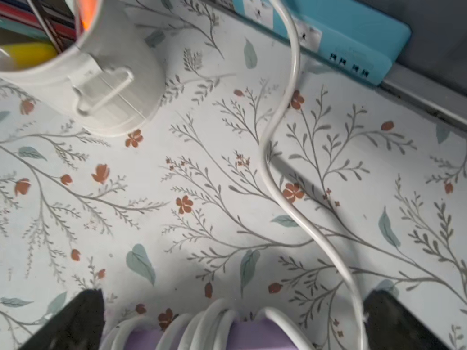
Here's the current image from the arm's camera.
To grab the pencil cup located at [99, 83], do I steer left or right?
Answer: left
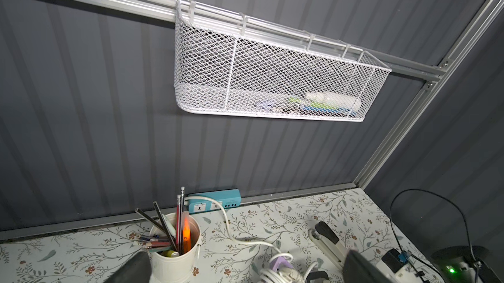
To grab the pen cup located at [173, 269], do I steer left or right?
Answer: left
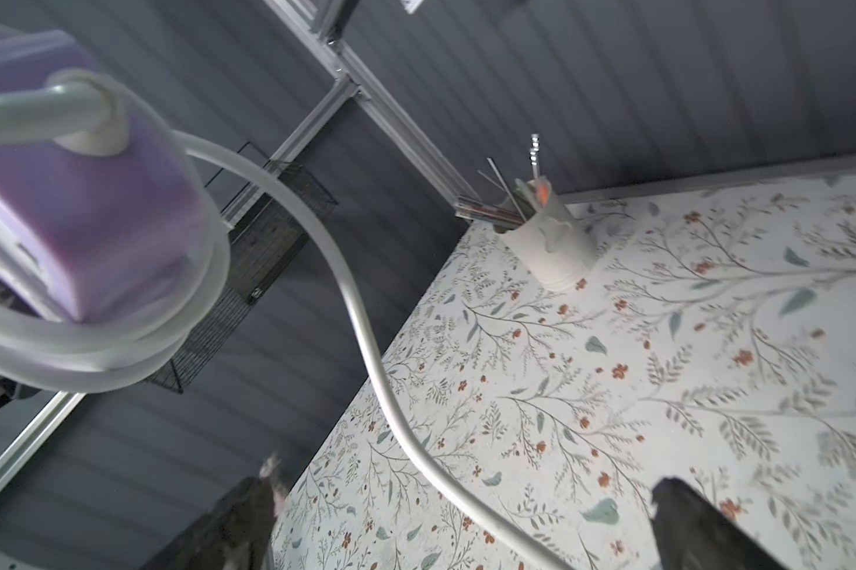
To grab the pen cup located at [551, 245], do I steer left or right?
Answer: right
